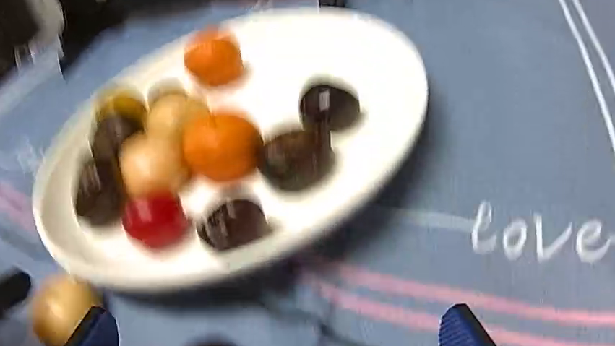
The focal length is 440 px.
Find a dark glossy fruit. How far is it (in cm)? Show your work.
Pixel: (297, 157)
Opposite edges: (259, 168), (333, 150)
Apparent size = √((333 − 259)² + (168 − 150)²) = 76 px
Physical size ≈ 3.9 cm
Depth = focal length × physical size ÷ apparent size = 440 × 3.9 ÷ 76 = 22.6 cm
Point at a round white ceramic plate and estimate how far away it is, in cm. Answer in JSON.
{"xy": [289, 46], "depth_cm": 33.1}
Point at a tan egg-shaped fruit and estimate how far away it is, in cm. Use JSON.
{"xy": [64, 297], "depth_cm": 20.1}
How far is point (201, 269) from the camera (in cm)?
17.6
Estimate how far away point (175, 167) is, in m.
0.25
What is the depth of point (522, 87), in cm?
24.2
